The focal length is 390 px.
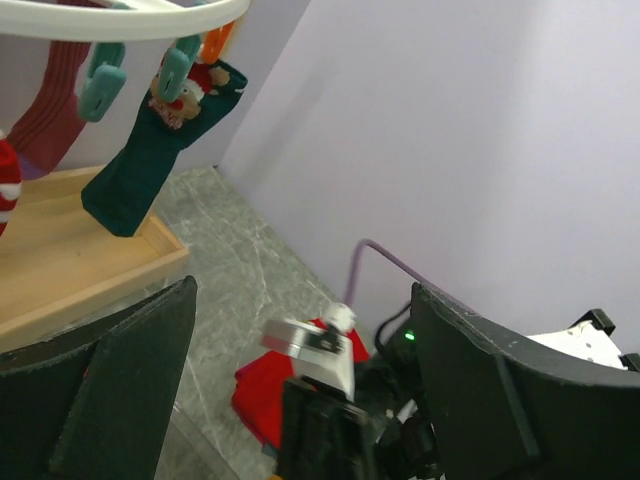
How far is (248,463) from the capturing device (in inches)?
22.26

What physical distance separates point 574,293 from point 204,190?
32.23 inches

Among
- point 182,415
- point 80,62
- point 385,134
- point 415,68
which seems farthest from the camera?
point 385,134

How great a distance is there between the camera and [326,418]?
295 millimetres

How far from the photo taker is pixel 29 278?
557mm

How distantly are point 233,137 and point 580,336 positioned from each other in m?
0.854

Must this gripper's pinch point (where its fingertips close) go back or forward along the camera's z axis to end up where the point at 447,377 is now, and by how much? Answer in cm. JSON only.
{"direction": "back", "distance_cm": 4.3}

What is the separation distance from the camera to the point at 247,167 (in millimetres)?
1018

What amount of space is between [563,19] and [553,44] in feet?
0.124

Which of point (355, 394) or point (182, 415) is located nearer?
point (355, 394)

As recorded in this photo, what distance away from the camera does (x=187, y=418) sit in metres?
0.559

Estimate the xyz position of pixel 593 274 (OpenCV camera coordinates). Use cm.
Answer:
(50.9, 5.9, 71.8)

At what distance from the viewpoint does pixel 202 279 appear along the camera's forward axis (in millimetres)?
750

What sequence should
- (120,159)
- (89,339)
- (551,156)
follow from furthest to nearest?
1. (551,156)
2. (120,159)
3. (89,339)

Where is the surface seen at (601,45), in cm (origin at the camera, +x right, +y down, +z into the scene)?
(45.9, -31.9, 62.8)

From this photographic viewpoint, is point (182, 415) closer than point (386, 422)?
No

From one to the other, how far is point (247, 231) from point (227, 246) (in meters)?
0.087

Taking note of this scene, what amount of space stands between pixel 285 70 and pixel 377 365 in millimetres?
747

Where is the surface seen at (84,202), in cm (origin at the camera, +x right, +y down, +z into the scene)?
(-28.2, -4.8, 46.8)

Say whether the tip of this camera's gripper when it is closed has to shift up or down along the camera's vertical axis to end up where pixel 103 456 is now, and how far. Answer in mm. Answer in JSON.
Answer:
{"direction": "down", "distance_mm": 30}

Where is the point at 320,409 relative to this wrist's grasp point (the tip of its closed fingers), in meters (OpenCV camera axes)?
(0.007, 0.110, 0.149)

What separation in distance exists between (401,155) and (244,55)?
1.265ft

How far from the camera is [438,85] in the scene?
0.752 metres

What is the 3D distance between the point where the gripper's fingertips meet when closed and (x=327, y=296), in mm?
794

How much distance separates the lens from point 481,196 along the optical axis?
77.2cm

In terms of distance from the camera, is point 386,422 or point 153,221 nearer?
point 386,422

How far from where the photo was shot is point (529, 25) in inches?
26.08
